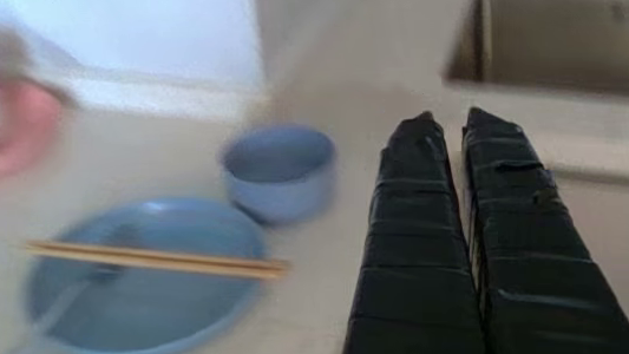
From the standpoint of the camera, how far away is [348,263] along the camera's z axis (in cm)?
66.7

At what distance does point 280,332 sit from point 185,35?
1.316 ft

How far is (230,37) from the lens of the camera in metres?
0.85

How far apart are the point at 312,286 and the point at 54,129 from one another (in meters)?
0.42

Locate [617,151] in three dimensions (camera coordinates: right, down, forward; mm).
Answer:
(342, -28, 838)

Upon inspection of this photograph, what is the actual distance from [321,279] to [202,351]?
0.12 m

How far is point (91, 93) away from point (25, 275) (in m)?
0.32

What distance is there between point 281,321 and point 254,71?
1.153ft

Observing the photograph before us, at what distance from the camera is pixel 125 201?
0.78 meters

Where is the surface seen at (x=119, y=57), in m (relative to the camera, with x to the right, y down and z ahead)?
(-0.225, -0.139, 0.917)

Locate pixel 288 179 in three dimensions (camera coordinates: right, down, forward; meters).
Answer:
(-0.025, 0.003, 0.772)

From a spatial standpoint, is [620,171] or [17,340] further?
[620,171]

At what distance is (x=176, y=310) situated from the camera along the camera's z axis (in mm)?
626

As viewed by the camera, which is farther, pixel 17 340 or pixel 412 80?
pixel 412 80

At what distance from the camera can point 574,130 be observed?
2.826 feet

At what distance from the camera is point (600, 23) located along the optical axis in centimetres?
126.6

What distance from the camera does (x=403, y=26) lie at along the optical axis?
115.1 cm

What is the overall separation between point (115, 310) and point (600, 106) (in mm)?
607

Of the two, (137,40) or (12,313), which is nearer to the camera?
(12,313)

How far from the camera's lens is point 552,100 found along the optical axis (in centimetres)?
92.4

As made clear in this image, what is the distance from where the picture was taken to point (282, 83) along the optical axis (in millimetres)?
931
